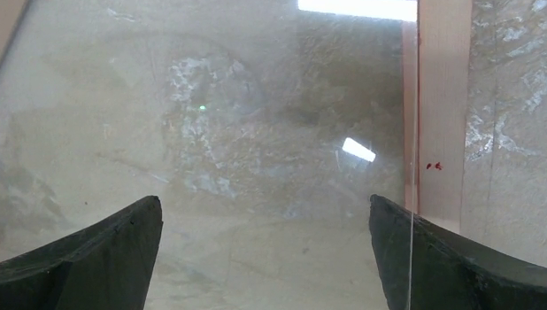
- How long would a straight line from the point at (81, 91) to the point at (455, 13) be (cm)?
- 17.7 cm or so.
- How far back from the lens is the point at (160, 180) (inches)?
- Roughly 8.3 in from the viewpoint.
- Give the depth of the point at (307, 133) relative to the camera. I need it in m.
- Somewhere near 0.176 m.
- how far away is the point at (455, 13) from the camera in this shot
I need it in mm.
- Maybe 141 mm.
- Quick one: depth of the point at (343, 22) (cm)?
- Its depth is about 15.2 cm.
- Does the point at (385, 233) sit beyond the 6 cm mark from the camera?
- yes
